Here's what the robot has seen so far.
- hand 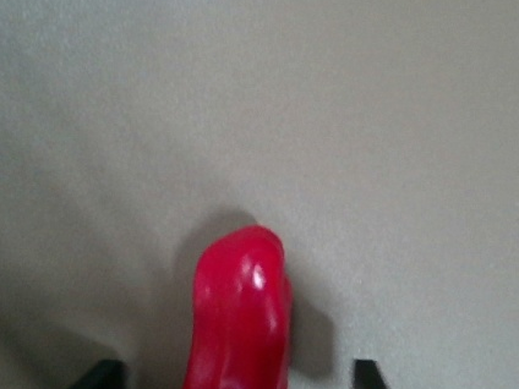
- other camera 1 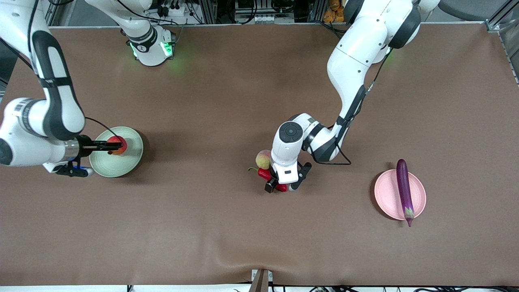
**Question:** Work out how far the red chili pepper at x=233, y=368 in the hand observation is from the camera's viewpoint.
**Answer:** 4.9 inches or so.

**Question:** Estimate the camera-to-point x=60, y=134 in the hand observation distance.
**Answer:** The depth is 5.3 inches.

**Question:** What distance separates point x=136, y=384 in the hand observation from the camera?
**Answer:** Somewhere near 5.7 inches.

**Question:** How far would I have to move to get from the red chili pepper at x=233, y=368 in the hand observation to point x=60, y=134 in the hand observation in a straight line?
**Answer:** roughly 3.2 inches

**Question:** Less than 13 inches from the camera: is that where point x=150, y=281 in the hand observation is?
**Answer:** yep

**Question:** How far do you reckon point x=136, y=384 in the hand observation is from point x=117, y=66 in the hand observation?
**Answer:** Around 3.7 inches.

